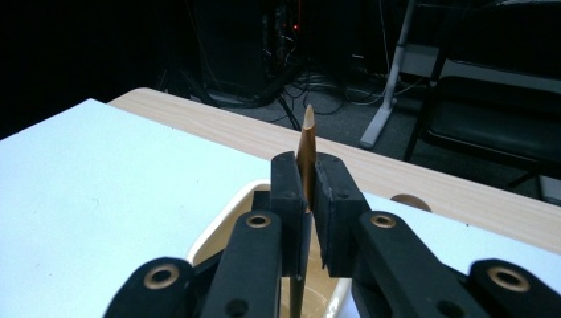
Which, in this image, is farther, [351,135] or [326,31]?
[326,31]

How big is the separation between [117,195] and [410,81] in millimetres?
1732

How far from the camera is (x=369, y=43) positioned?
1782 mm

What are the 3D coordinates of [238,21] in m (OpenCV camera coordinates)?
(-0.202, -0.688, 1.429)

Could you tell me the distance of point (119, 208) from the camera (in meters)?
0.32

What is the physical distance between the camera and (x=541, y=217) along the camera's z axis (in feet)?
1.06

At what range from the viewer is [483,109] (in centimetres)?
87.2

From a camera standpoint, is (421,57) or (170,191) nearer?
(170,191)

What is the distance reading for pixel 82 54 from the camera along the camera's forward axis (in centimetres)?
107.4

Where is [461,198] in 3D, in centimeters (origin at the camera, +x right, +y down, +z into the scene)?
(22.2, 4.7, 34.9)

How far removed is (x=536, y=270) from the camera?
0.827ft

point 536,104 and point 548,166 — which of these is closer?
point 548,166

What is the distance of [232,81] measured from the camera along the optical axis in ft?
5.42

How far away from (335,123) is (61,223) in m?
1.42

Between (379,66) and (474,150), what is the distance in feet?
3.96

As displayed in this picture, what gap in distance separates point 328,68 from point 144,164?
1.81 metres

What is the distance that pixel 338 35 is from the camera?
72.11 inches

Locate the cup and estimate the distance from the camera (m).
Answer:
(218, 229), 0.166 m
